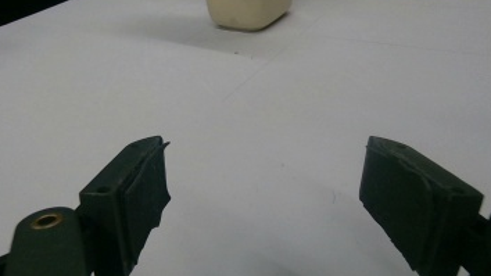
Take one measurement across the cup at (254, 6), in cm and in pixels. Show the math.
Actual size ≈ 9.0 cm
Edge pixels: (208, 6), (289, 6)
Size in pixels = 289 - 208 = 81 px
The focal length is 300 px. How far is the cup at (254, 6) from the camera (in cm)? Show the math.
Depth = focal length × actual size / size in pixels = 300 × 9.0 / 81 = 33.3 cm
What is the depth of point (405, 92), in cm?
21.3
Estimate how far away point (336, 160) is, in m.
0.18
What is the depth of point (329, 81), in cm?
23.8
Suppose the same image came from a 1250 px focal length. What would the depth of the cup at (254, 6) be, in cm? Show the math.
Depth = focal length × actual size / size in pixels = 1250 × 9.0 / 81 = 138.9 cm
